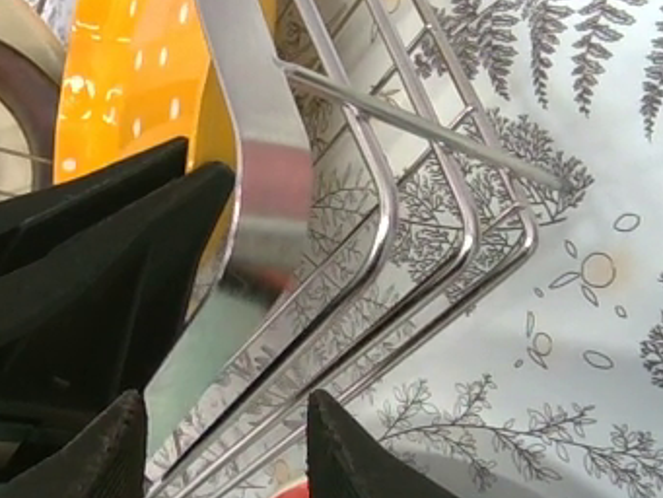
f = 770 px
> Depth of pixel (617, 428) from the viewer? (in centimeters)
19.7
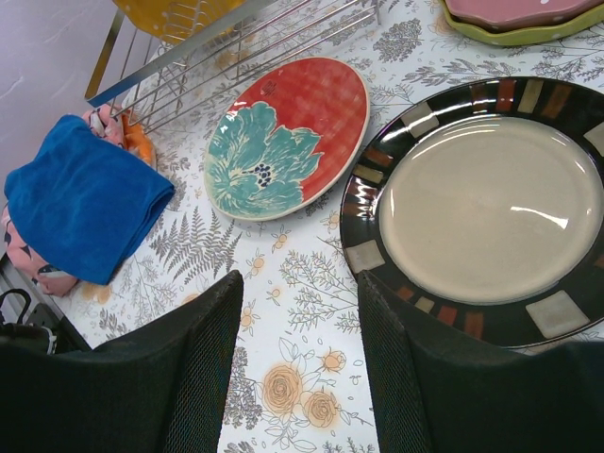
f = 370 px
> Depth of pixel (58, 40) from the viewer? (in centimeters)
65.8
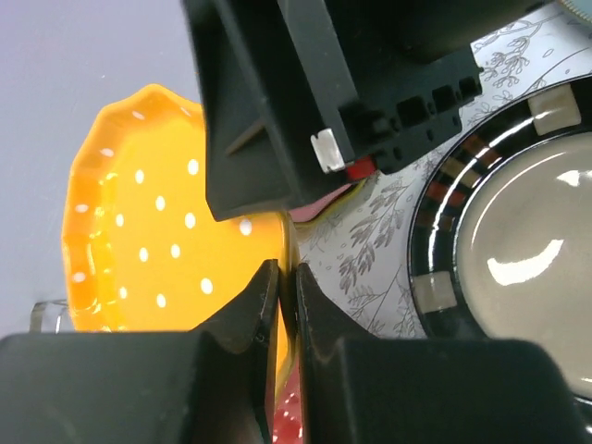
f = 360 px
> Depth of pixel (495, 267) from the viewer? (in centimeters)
24.7
